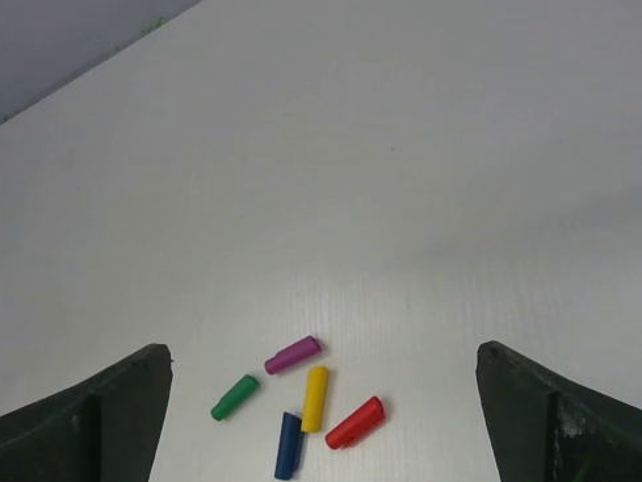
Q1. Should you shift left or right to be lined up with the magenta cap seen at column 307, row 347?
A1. left

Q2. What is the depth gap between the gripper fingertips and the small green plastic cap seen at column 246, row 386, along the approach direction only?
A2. ~3.7 in

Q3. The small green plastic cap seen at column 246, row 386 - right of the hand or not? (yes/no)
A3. no

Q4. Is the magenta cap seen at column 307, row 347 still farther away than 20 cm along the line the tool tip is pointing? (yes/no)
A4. no

